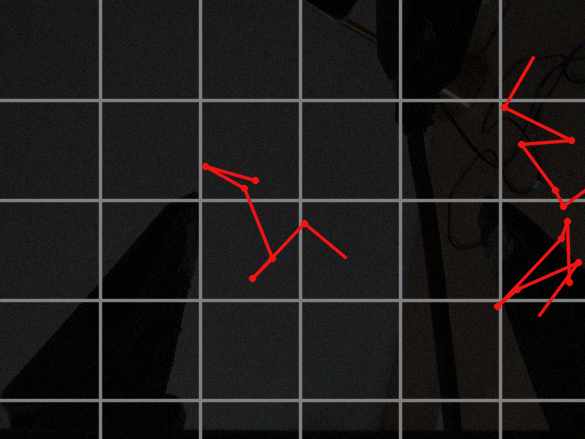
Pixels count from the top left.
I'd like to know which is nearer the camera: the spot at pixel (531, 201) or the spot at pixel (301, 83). spot at pixel (531, 201)
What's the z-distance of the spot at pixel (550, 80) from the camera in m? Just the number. 0.503
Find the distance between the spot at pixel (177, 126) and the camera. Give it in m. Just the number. 0.554
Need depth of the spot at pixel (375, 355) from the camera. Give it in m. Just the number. 0.570
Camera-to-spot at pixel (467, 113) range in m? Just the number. 0.634
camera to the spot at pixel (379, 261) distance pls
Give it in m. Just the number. 0.608
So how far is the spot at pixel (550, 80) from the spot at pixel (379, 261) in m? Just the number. 0.334
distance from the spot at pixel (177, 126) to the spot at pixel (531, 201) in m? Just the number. 0.464
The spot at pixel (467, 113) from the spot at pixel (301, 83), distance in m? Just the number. 0.274
